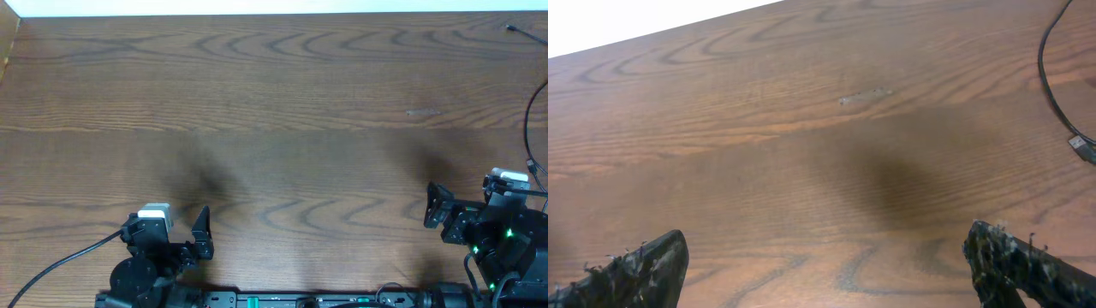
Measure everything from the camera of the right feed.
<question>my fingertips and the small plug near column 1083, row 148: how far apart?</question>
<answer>399 mm.</answer>
